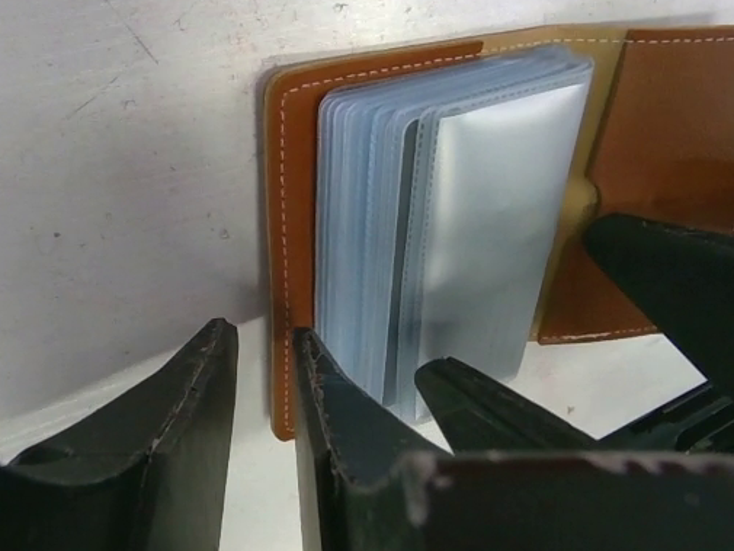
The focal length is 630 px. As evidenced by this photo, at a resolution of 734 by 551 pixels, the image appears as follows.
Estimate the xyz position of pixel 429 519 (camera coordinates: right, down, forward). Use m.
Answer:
(0.003, 0.012, 0.031)

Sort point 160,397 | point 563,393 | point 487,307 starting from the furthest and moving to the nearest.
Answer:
point 563,393 → point 487,307 → point 160,397

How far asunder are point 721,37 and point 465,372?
111 mm

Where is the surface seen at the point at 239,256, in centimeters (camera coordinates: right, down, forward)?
(-3.1, -0.5, 14.7)

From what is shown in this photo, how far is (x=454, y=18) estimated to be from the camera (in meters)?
0.15

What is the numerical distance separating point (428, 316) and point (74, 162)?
0.310 feet

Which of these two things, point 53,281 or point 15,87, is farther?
point 53,281

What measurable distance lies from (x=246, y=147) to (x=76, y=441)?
0.08 meters

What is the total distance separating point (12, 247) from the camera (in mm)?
114

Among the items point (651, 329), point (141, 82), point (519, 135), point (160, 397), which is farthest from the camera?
point (651, 329)

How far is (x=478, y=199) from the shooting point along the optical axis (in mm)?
154

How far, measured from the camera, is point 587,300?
0.21 metres

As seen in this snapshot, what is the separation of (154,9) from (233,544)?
0.17m

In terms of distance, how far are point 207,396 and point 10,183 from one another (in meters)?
0.06

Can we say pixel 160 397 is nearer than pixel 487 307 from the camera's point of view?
Yes

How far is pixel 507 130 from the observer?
14.7cm

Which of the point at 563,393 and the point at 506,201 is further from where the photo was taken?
the point at 563,393

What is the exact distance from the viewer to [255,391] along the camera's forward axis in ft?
0.57

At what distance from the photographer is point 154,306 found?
14.0 cm

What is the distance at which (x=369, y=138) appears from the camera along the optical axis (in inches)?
5.25

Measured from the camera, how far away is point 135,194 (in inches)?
4.87

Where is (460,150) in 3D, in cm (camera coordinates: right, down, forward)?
(2.0, -2.8, 14.3)

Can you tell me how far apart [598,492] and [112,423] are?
68 mm
